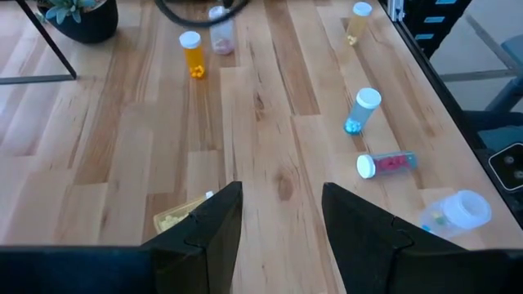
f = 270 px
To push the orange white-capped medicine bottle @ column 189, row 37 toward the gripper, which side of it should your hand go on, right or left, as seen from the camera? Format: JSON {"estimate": "left"}
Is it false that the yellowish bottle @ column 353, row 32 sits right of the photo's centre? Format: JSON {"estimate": "no"}
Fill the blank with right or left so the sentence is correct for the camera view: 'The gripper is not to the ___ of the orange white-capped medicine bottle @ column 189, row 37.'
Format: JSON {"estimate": "left"}
